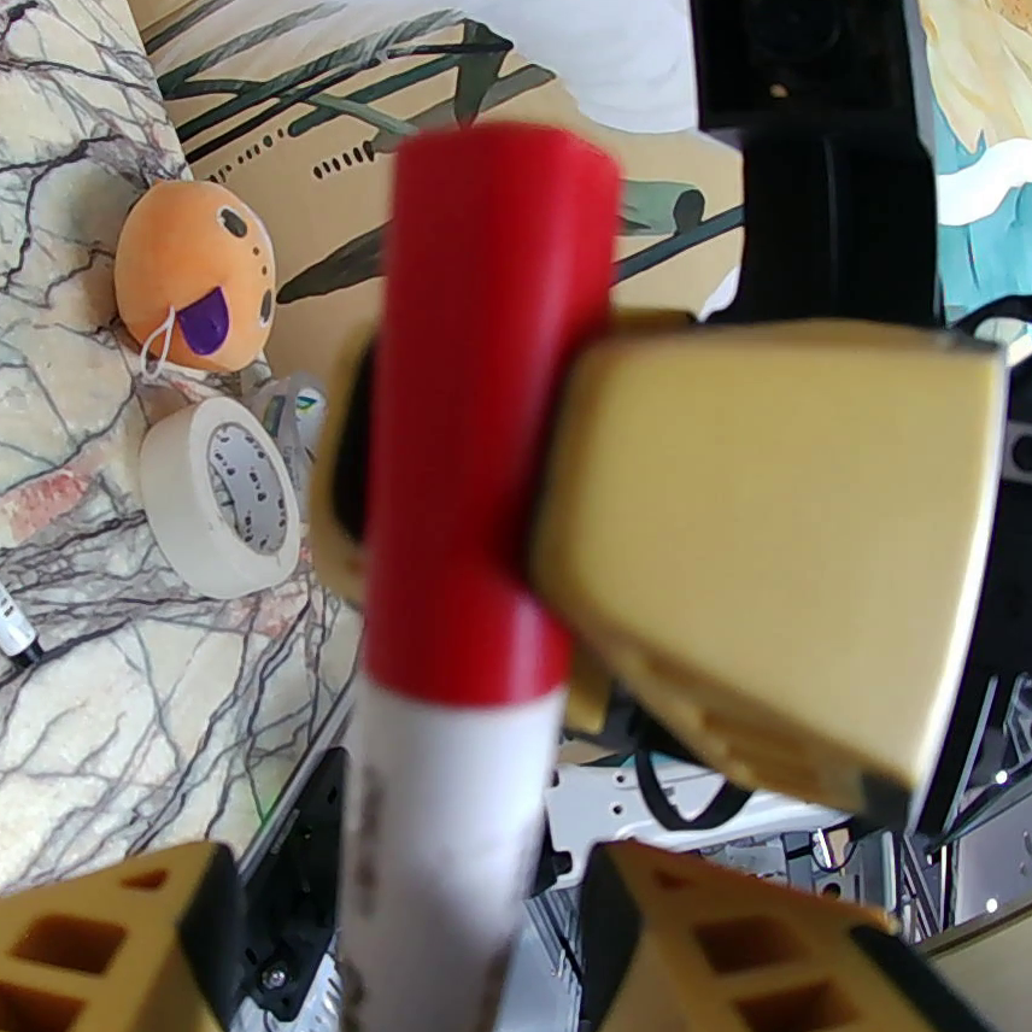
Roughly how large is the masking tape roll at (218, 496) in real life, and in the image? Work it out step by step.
Real span ≈ 10.9 cm
Edge pixels: (188, 408), (250, 594)
Apparent span = √((250 - 188)² + (594 - 408)²) = 196 px
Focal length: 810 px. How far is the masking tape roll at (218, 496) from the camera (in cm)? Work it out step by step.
Depth = focal length × real span / apparent span = 810 × 10.9 / 196 = 45.0 cm
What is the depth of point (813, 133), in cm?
11.2
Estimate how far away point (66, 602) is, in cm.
33.8
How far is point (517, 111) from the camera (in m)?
0.60
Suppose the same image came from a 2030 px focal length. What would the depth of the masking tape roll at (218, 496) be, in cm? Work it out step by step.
Depth = focal length × real span / apparent span = 2030 × 10.9 / 196 = 112.9 cm
